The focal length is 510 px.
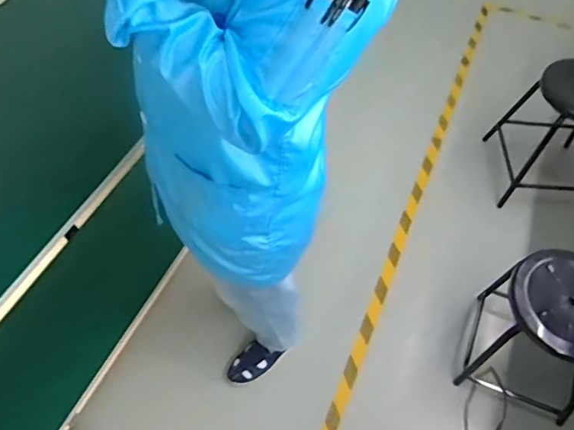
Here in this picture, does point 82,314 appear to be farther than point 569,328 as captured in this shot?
Yes

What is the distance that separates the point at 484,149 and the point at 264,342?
3.637 feet

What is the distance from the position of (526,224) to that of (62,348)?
1.510 metres

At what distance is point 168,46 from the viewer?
0.550m

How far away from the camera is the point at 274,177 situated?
2.600ft

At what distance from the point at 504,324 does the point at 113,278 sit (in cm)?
119.2

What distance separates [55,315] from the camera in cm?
141.5

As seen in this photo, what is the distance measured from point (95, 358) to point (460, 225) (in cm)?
124.3

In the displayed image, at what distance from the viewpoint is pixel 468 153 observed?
193.8 centimetres

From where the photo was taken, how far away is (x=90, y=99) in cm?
105.7

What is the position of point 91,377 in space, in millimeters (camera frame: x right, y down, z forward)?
(-548, 460, 1476)

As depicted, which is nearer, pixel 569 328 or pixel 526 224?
pixel 569 328

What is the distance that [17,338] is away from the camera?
52.75 inches

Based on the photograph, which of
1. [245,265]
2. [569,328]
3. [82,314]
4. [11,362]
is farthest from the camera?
[82,314]

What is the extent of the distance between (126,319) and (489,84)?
1659 millimetres

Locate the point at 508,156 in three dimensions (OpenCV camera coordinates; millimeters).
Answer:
(823, -216, 1859)

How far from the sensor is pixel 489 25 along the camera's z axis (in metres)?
2.320

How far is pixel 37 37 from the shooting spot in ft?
3.218

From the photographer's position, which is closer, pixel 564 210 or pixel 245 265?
pixel 245 265

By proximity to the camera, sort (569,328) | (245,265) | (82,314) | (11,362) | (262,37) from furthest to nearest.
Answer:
1. (82,314)
2. (11,362)
3. (569,328)
4. (245,265)
5. (262,37)

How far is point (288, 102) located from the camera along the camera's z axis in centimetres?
58.0

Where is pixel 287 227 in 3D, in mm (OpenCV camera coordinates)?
(4, 24, 912)

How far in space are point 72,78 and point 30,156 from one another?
0.172m
